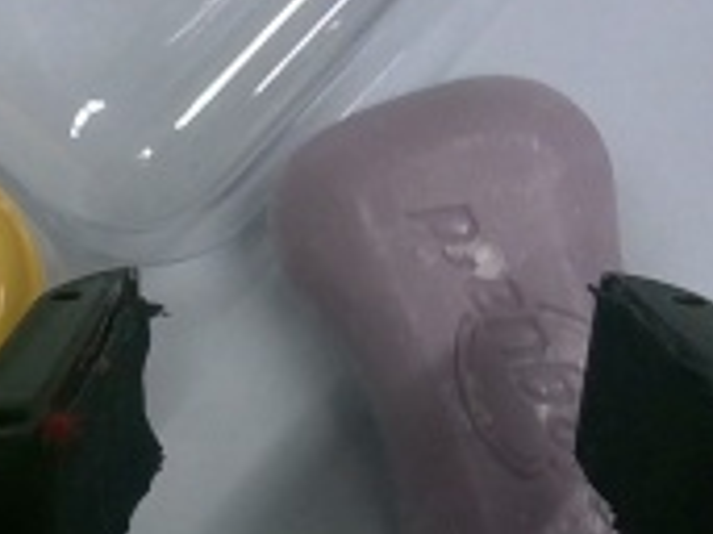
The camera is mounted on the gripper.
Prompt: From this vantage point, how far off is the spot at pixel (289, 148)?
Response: That's 16 cm.

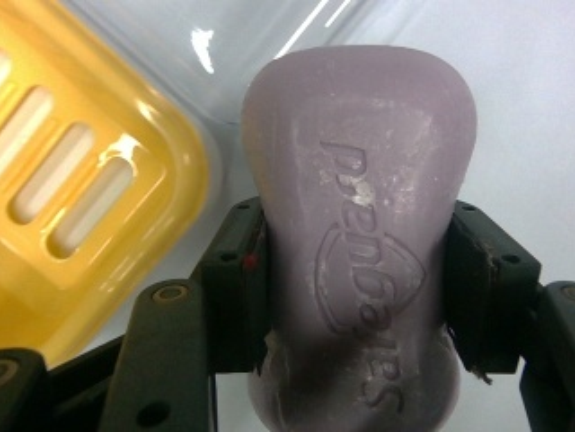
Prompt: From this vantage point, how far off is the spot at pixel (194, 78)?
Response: That's 14 cm.

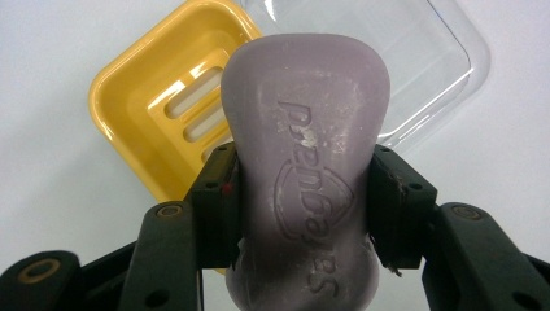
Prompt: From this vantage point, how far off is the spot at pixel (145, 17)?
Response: That's 17 cm.

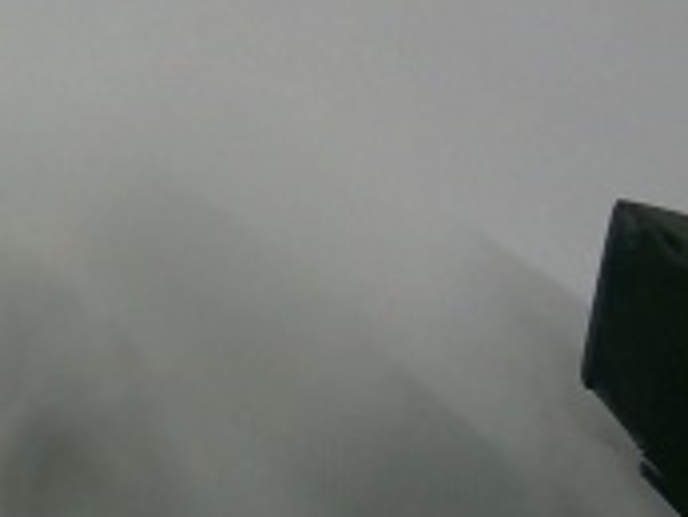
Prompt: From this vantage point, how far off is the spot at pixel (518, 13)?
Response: That's 19 cm.

